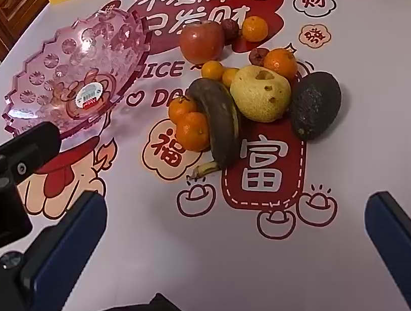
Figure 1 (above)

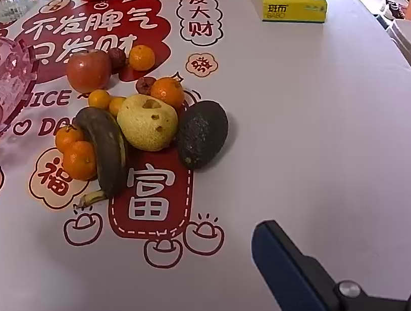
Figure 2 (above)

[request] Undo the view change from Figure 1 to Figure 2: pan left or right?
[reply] left
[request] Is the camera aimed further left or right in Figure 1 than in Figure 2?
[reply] left
